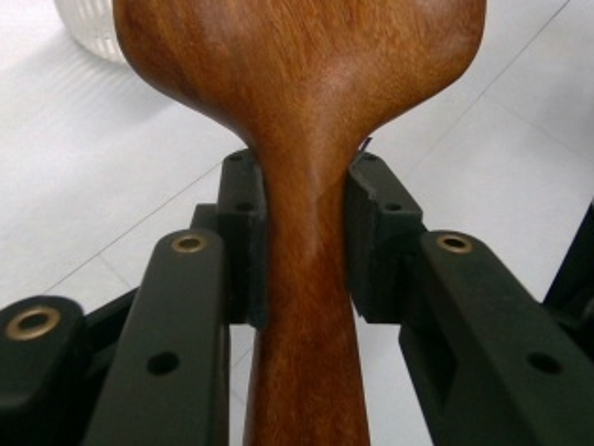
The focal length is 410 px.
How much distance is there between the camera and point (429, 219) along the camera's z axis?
0.267 meters

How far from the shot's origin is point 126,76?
0.920ft

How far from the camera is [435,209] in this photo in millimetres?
272

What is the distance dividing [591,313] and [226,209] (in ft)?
0.208

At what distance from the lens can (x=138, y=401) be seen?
0.046 m

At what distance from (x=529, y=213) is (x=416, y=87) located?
244 millimetres

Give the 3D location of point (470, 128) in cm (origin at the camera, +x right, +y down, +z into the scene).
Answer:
(13.3, -7.2, 32.0)

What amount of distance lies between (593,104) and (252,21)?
1.311 feet

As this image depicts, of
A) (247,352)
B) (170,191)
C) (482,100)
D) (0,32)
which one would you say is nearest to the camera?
(247,352)

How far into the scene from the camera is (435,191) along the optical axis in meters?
0.281

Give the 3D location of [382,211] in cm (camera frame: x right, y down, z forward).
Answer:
(1.6, -0.2, 7.8)

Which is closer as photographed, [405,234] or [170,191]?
[405,234]

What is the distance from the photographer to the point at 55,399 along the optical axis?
0.167 ft

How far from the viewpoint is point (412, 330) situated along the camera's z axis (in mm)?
81

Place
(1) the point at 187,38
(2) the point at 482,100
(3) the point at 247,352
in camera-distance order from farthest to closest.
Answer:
(2) the point at 482,100
(3) the point at 247,352
(1) the point at 187,38

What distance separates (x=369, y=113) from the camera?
8.4 centimetres

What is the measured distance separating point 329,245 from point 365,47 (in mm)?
40

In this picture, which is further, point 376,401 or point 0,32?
point 0,32

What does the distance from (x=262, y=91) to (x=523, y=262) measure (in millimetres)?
244

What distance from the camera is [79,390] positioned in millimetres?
59

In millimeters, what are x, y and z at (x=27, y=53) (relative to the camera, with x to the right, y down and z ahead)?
(-190, -119, 273)

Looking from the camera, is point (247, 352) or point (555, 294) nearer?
point (247, 352)

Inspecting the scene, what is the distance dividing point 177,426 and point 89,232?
0.659 feet
